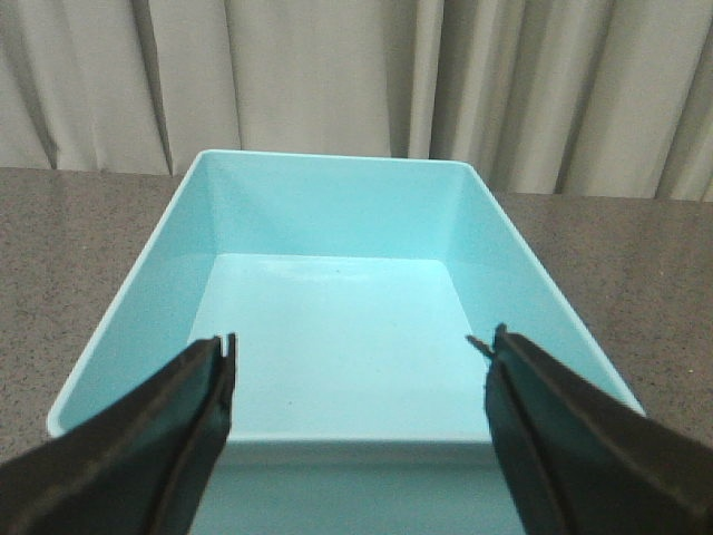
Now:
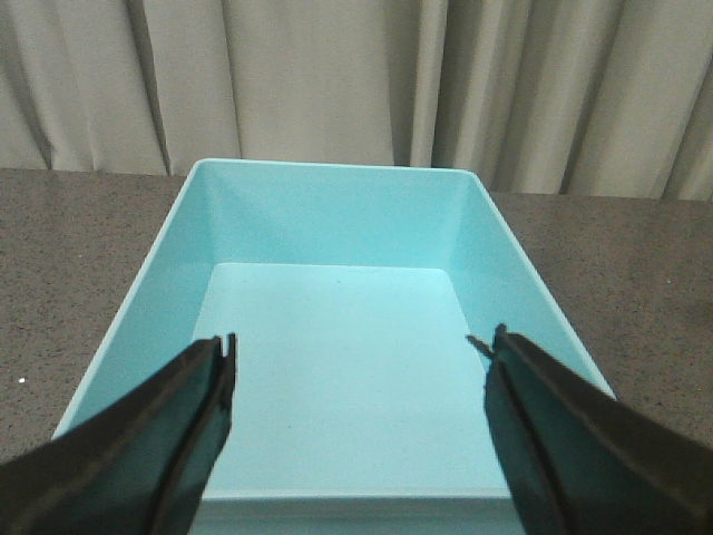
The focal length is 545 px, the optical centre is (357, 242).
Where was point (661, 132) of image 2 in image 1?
[652, 131]
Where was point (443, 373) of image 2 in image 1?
[441, 356]
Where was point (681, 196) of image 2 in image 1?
[673, 196]
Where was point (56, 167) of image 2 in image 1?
[60, 167]
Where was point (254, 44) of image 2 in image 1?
[256, 44]
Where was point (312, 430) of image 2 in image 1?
[312, 406]
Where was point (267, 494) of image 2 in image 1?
[271, 437]
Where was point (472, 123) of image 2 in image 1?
[469, 123]
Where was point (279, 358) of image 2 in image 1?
[279, 340]
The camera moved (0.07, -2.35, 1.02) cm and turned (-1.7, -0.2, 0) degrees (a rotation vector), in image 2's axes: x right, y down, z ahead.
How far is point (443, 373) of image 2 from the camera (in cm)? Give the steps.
In image 1: (441, 356)
Lens distortion: small
Without the rotation = (441, 356) rotated by (1.7, 0.2, 0) degrees = (442, 339)
Disparity in y = 339 - 373 = -34 px
Pixels from centre = 339 - 242 = 97 px
Depth = (focal length × move down - pixels from centre × move ahead) / disparity = (545 × (-2.35) - 97 × 1.02) / (-34) = (-1280.75 - 98.94) / (-34) = -1379.69 / (-34) = 40.6 cm
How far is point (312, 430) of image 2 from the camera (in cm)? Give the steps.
In image 1: (312, 406)
Lens distortion: small
Without the rotation = (312, 406) rotated by (1.7, 0.2, 0) degrees = (314, 388)
Disparity in y = 388 - 430 = -42 px
Pixels from centre = 388 - 242 = 146 px
Depth = (focal length × move down - pixels from centre × move ahead) / disparity = (545 × (-2.35) - 146 × 1.02) / (-42) = (-1280.75 - 148.92) / (-42) = -1429.67 / (-42) = 34.0 cm
